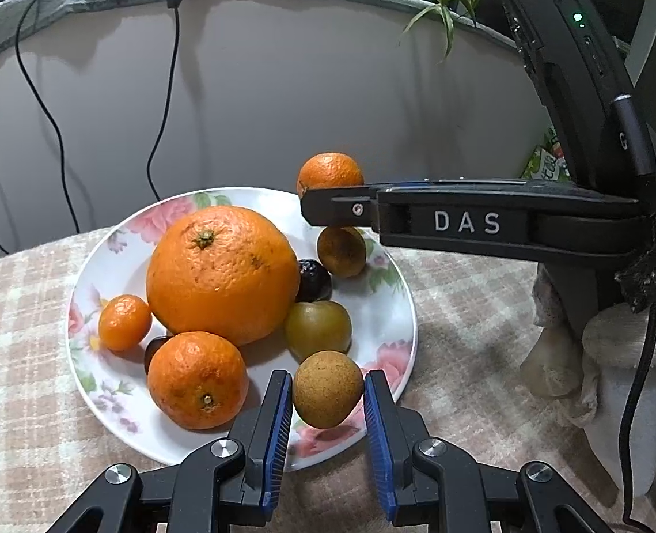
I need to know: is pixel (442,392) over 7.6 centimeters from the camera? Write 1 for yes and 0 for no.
1
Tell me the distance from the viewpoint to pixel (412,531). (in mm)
121 millimeters or so.
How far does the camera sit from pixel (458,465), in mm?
Around 67 millimeters.
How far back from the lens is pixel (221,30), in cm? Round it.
About 31 centimeters from the camera.
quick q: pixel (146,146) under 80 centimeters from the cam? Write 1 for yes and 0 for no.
1
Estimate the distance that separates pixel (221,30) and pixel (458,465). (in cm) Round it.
I'd say 41 centimeters.
